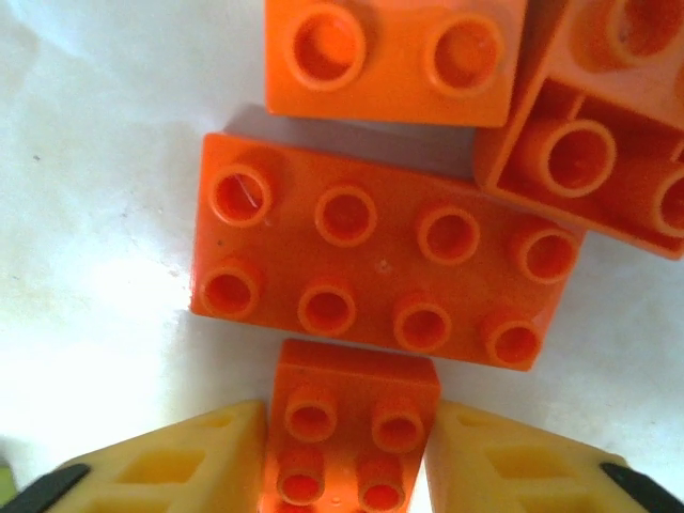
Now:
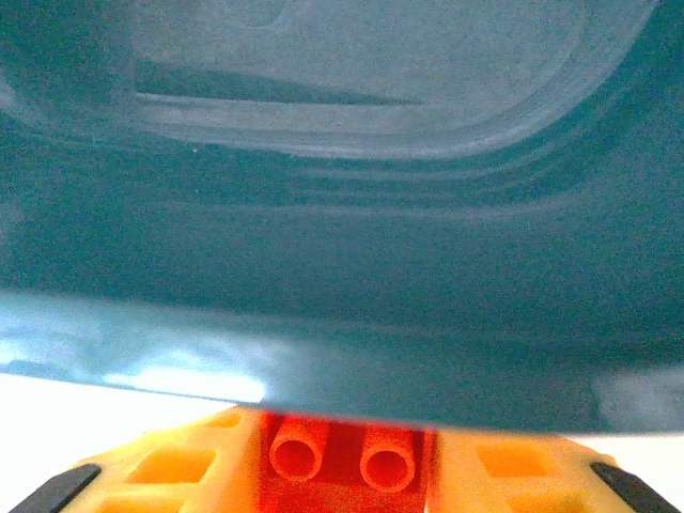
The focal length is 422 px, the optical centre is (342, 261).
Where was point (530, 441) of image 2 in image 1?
on the gripper
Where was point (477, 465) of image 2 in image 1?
on the gripper
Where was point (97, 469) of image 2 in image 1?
on the gripper
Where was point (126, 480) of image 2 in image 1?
on the gripper
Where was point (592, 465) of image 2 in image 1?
on the gripper
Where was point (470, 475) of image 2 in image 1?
on the gripper
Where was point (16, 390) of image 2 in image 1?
out of view
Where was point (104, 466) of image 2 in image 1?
on the gripper
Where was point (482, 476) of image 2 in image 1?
on the gripper
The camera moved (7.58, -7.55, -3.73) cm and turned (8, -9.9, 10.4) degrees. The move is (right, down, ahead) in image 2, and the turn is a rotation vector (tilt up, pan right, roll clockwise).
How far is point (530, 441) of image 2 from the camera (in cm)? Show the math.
In image 1: it moves with the camera, so can't triangulate
Depth by eye ≈ 7.2 cm
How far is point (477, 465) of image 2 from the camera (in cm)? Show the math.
In image 1: it moves with the camera, so can't triangulate
Depth by eye ≈ 6.4 cm
